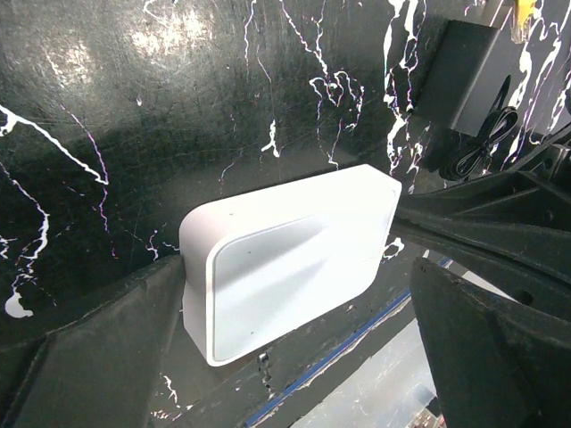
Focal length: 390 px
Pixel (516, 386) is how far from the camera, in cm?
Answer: approx. 7.4 cm
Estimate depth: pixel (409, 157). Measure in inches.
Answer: approx. 8.8 in
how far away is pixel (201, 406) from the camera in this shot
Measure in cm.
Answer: approx. 21.6 cm
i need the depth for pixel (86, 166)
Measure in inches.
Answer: approx. 4.5 in
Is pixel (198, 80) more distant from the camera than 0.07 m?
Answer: yep
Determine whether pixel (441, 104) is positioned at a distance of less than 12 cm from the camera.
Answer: nope
